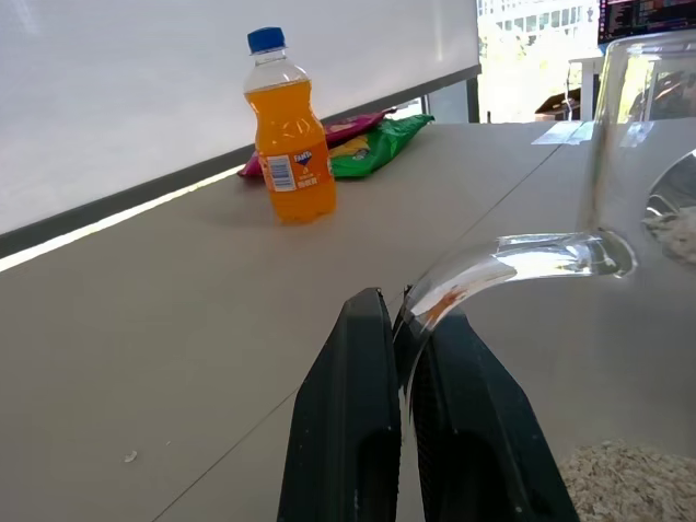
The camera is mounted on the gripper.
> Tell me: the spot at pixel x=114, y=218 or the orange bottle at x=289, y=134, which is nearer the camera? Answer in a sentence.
Of the orange bottle at x=289, y=134 and the spot at pixel x=114, y=218, the one nearer the lens is the orange bottle at x=289, y=134.
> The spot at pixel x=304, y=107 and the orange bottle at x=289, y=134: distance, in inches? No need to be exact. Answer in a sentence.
From the spot at pixel x=304, y=107 to the orange bottle at x=289, y=134 it is 1 in.
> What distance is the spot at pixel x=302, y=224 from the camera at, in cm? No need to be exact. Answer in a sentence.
In camera coordinates, the spot at pixel x=302, y=224 has a depth of 41 cm.
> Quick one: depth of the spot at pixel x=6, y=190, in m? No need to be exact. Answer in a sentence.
From the viewpoint of this photo, the spot at pixel x=6, y=190 is 0.55 m away.
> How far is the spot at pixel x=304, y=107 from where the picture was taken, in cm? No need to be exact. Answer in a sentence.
The distance from the camera to the spot at pixel x=304, y=107 is 38 cm.
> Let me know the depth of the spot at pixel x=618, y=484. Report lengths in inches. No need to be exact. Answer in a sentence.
The spot at pixel x=618, y=484 sits 5 in from the camera.
